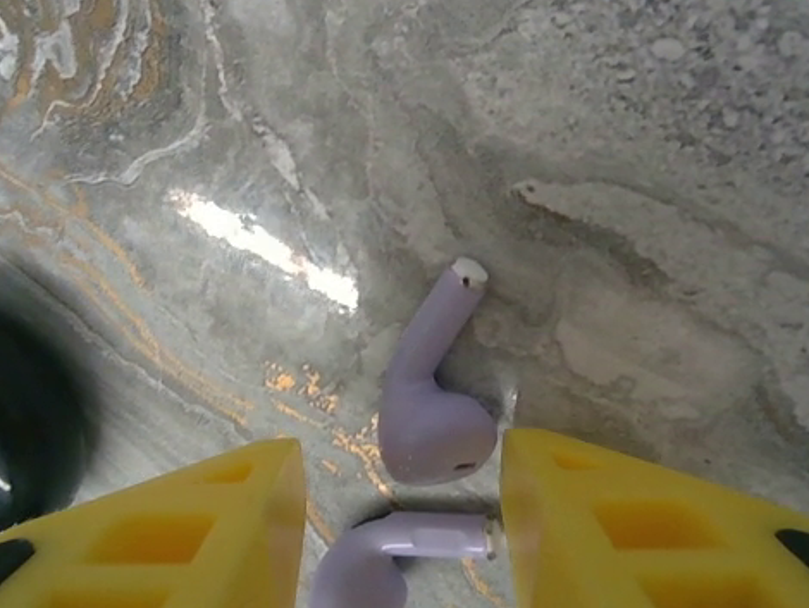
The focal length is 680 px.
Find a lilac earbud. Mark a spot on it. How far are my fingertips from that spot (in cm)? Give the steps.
Where the fingertips would meet: at (402, 463), depth ≈ 9.4 cm
Lilac earbud: at (436, 433), depth ≈ 9.1 cm
Ahead = object depth − fingertip depth = 9.1 − 9.4 = -0.3 cm
Right of the fingertips ≈ 0.5 cm
Down from the fingertips ≈ -0.5 cm
Total distance = √(ahead² + right² + down²) = √((-0.3)² + 0.5² + (-0.5)²) = 0.8 cm
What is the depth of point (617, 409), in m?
0.091
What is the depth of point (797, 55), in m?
0.073
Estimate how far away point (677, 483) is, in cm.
7.3
